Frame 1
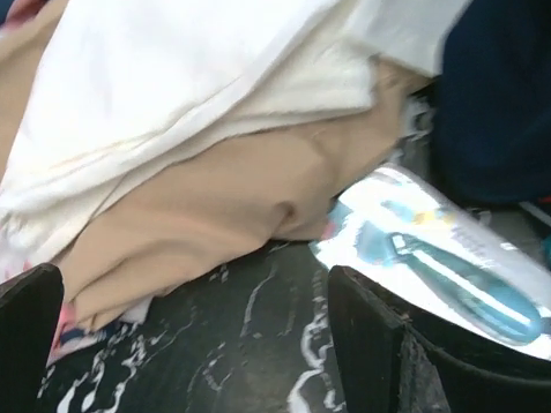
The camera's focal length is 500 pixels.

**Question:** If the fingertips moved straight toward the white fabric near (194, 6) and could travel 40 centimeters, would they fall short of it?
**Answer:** No

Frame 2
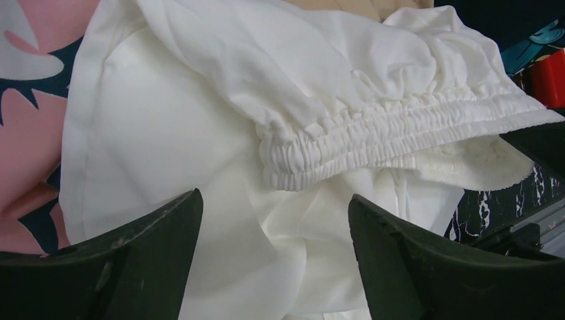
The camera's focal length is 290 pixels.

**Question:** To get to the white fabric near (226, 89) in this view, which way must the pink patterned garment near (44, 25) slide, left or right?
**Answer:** Right

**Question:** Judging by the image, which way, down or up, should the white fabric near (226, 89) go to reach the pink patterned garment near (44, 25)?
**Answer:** Up

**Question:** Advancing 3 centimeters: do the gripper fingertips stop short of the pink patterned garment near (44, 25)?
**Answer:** Yes

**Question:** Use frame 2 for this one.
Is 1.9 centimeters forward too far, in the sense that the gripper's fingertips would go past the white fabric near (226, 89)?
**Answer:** No

